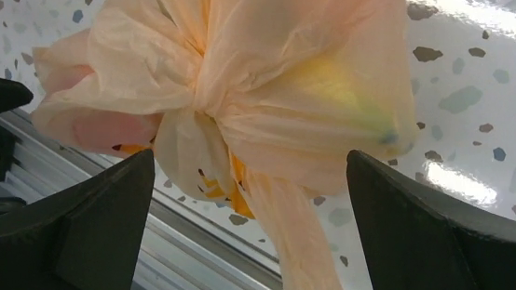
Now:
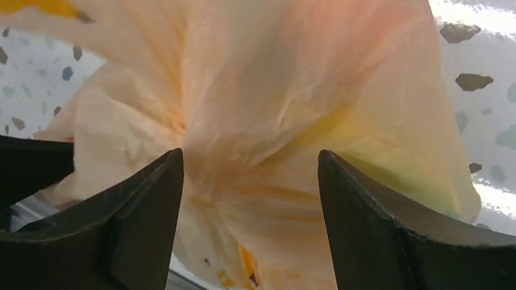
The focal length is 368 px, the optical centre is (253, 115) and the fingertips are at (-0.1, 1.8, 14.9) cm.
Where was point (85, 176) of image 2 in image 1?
[102, 85]
